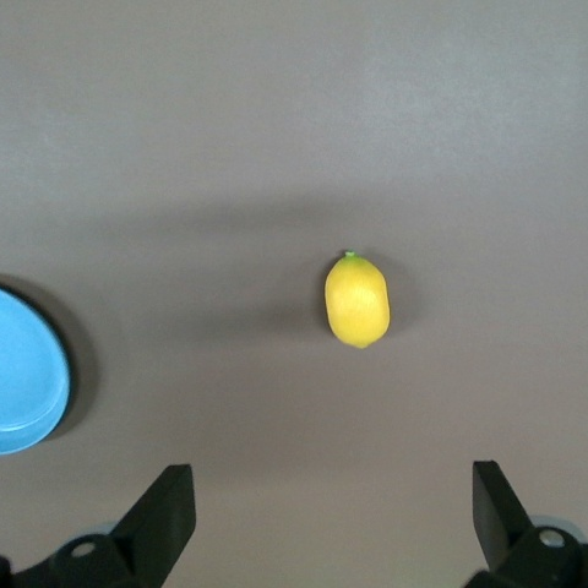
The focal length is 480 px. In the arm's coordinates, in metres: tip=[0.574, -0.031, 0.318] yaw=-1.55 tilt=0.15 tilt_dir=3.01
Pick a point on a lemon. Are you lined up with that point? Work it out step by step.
Lemon: at (355, 287)
Going straight down, the gripper lands at: (357, 282)
Offset right in the picture: about -0.001 m
Offset up in the picture: about -0.005 m
Picture right, in the arm's axes = (cos(yaw), sin(yaw)) = (cos(-1.55), sin(-1.55)) = (0.021, -1.000)
Picture up, in the arm's axes = (-sin(yaw), cos(yaw)) = (1.000, 0.021)
Move = offset right * picture right + offset up * picture up = -0.001 * (0.021, -1.000) + (-0.005) * (1.000, 0.021) = (-0.005, 0.001) m
New position = tip + move = (0.574, -0.031) + (-0.005, 0.001) = (0.569, -0.030) m
Length of the move = sqrt((-0.005)^2 + 0.001^2) = 0.005 m
Lined up (within 0.02 m)? 0.005 < 0.02, so yes
